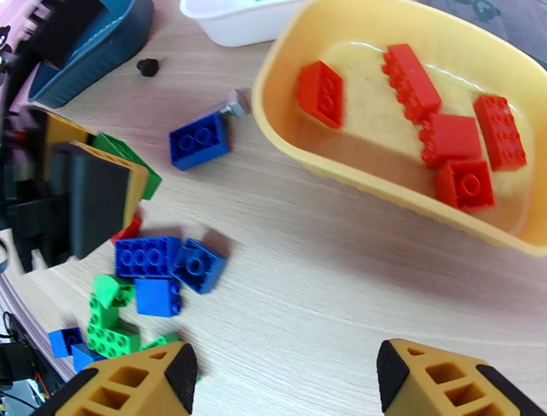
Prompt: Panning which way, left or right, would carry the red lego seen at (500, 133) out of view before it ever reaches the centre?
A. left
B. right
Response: A

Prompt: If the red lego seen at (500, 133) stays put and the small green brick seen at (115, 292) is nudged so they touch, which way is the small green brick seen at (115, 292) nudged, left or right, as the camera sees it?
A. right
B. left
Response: A

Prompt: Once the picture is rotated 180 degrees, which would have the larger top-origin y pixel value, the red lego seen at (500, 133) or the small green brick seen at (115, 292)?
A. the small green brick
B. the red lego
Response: B

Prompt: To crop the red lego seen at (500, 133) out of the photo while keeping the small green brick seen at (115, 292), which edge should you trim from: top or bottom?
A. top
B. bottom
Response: A

